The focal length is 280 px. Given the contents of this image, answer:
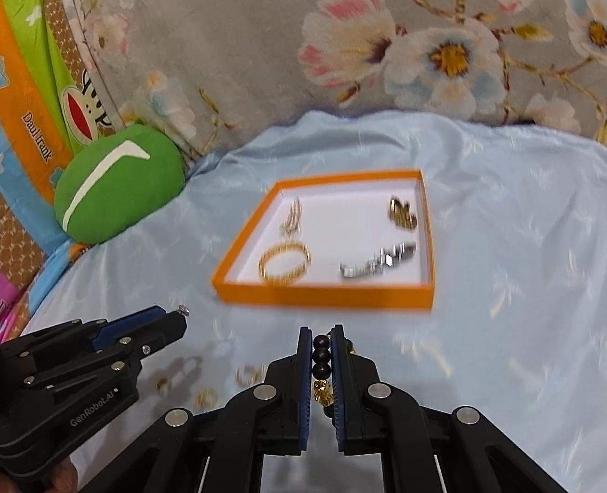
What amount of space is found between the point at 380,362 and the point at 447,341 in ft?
0.181

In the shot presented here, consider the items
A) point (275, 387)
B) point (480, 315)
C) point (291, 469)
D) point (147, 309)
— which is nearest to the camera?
point (275, 387)

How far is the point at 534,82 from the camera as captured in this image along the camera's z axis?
1.023 ft

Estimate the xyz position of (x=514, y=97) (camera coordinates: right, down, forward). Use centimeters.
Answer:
(37.1, -28.0, 35.7)

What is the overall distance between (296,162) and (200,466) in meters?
0.489

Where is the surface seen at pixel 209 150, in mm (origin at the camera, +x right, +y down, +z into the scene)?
(-228, -234, 641)

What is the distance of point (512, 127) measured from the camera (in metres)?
0.384

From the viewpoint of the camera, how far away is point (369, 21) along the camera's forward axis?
13.66 inches

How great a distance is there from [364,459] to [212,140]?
2.183 ft

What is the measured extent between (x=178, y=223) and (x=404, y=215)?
365mm

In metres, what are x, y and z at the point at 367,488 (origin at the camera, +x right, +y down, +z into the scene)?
(0.036, 0.145, 0.123)

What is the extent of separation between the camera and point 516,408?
0.420ft

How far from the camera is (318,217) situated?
367mm

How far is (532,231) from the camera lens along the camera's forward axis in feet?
0.804

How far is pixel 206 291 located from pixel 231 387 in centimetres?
13.4

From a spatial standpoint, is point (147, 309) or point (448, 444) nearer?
point (448, 444)

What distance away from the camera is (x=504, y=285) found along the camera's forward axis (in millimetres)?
210

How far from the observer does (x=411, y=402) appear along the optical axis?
0.067 metres

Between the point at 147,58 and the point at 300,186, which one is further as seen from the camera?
the point at 147,58

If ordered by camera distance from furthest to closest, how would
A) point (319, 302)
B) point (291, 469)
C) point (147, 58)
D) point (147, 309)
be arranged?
point (147, 58), point (319, 302), point (147, 309), point (291, 469)

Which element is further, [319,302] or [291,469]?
[319,302]

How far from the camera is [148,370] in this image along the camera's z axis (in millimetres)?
237

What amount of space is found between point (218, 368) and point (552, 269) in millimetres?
327
